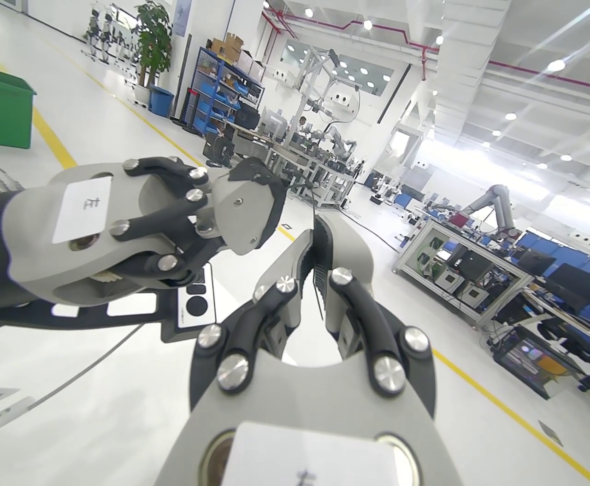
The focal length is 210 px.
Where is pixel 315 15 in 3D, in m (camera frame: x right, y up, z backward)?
(0.087, 6.475, -6.291)

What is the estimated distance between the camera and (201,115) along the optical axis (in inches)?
184.79

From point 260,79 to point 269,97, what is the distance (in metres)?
2.038

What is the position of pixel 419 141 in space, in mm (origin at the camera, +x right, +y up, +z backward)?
(3389, 2739, -6488)

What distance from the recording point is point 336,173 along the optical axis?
3.954 meters

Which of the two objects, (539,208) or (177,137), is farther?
(539,208)

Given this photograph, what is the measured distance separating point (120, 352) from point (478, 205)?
3.718m

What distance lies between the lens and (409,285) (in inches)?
115.68

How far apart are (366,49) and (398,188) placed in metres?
4.327

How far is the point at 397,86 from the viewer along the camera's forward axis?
6.160 meters

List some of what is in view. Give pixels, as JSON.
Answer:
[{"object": "zip tie", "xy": [313, 203]}]

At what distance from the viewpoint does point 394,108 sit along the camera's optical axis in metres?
6.272

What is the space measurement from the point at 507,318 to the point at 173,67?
753.6cm

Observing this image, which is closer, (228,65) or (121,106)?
(121,106)

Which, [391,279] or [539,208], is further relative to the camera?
[539,208]

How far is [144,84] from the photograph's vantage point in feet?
15.724

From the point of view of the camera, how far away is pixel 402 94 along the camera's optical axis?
241.41 inches

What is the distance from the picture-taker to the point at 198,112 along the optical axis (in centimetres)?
470.2
